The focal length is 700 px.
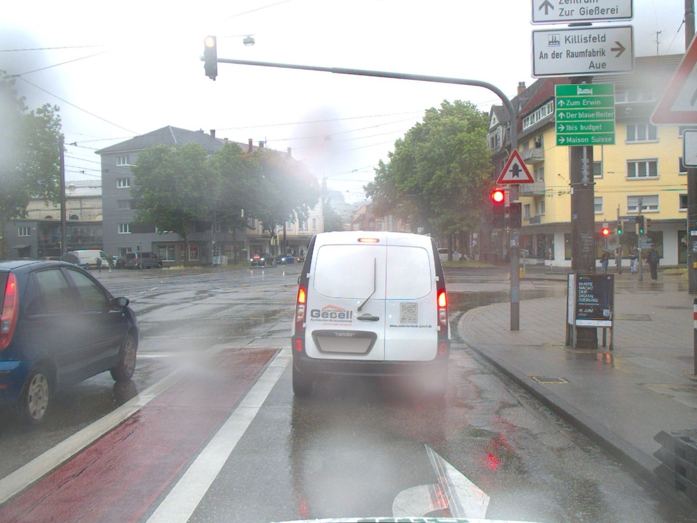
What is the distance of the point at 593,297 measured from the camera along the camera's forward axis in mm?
12001

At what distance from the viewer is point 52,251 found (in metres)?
6.25

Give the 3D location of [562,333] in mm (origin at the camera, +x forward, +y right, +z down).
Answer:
(14708, 4513, 1454)

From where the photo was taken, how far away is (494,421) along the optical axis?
7.14 metres

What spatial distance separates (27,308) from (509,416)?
15.3ft

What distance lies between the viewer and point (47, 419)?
6090mm

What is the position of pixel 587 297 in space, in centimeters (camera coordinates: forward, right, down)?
(1201, 414, 59)

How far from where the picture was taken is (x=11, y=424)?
5.99 m

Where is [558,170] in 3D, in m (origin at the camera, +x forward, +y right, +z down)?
(12.24, 3.70, -1.52)

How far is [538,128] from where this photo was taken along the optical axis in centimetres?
1224

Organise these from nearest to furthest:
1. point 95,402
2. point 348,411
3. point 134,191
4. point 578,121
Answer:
point 95,402, point 348,411, point 578,121, point 134,191

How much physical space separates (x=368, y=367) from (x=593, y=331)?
6.14 metres

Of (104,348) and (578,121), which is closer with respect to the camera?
(104,348)

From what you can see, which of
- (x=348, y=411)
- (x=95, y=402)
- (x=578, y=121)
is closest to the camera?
(x=95, y=402)

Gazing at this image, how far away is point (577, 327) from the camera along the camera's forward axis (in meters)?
12.1

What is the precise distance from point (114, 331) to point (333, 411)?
8.84 ft

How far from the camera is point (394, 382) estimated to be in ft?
24.4

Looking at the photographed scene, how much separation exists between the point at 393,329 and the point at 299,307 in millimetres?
1029

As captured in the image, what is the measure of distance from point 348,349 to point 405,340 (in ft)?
1.97

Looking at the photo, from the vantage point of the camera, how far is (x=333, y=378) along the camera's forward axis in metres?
7.47

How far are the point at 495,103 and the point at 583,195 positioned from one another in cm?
218

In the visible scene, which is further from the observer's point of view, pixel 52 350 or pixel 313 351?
pixel 313 351

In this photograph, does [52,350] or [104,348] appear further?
[104,348]
